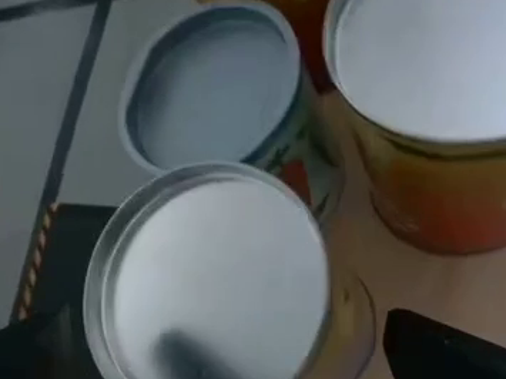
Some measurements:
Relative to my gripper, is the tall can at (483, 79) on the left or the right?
That's right.

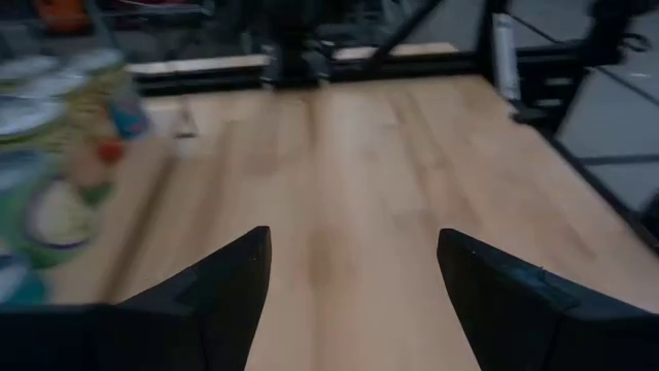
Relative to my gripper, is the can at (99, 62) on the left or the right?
That's left.

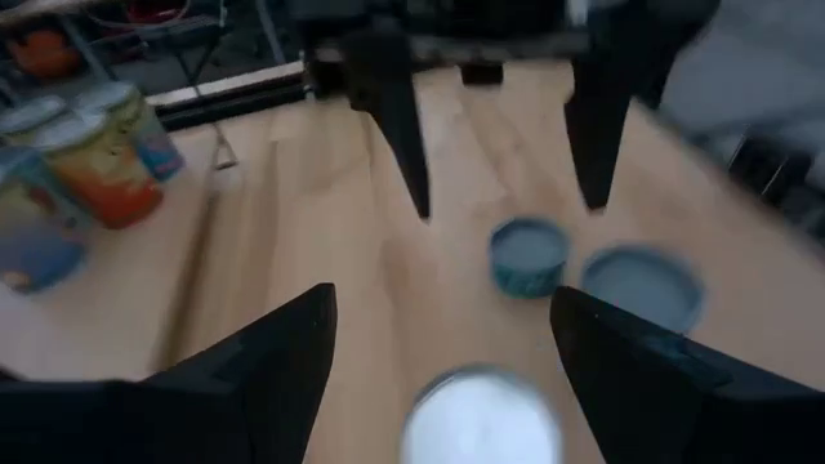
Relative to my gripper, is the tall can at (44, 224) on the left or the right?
That's left.

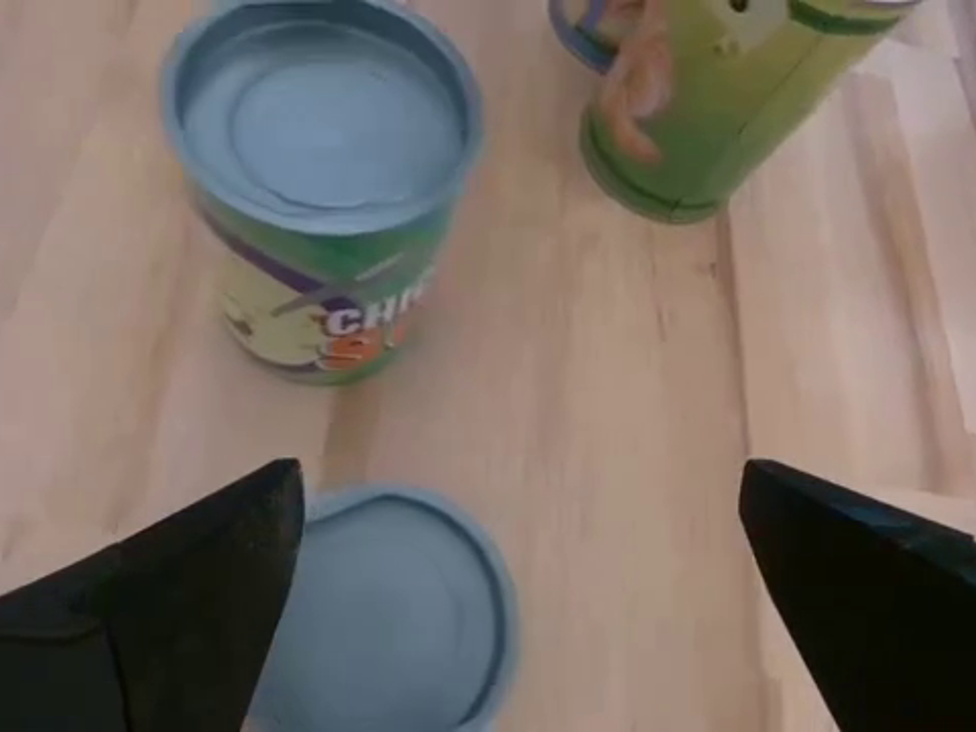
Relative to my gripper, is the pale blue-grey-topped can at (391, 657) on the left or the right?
That's left.

